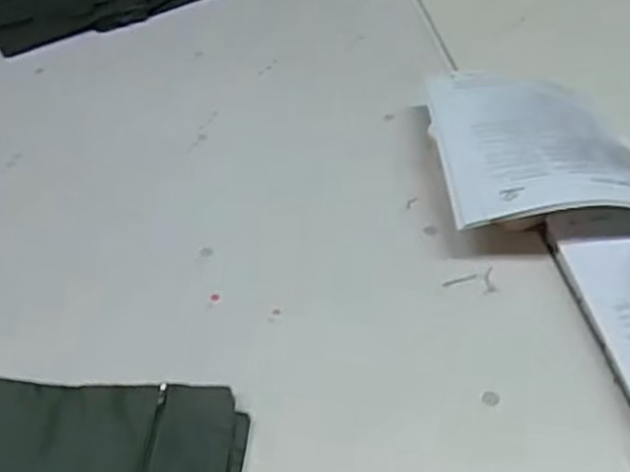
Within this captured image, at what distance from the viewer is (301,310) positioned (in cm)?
72.5

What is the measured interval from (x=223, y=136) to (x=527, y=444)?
1.786ft

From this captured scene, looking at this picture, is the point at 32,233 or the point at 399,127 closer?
the point at 32,233

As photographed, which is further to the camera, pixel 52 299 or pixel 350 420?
pixel 52 299

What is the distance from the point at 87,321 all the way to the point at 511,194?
1.448ft

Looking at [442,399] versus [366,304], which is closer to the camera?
[442,399]

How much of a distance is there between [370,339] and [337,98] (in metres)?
0.427

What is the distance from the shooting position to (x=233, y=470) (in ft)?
1.928

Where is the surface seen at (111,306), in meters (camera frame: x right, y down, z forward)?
(-0.209, 0.072, 0.737)

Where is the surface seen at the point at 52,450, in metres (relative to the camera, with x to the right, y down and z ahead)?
(-0.222, 0.181, 0.592)

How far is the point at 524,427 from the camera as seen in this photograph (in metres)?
0.628

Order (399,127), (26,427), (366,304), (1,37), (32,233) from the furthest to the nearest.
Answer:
1. (1,37)
2. (399,127)
3. (32,233)
4. (366,304)
5. (26,427)

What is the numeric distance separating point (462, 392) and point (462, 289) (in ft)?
0.409

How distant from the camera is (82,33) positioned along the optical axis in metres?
1.181

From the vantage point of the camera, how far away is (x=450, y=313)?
72.2cm

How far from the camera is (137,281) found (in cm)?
76.2

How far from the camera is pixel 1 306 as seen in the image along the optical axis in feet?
2.404

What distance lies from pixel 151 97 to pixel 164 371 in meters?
0.488

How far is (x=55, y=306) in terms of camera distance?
73.3 cm

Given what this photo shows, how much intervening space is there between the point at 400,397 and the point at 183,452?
0.644ft

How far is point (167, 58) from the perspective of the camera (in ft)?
3.643

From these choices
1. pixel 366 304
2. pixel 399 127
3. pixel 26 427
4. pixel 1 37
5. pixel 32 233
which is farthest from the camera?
pixel 1 37

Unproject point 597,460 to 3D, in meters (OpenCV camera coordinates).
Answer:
(0.221, 0.178, 0.604)
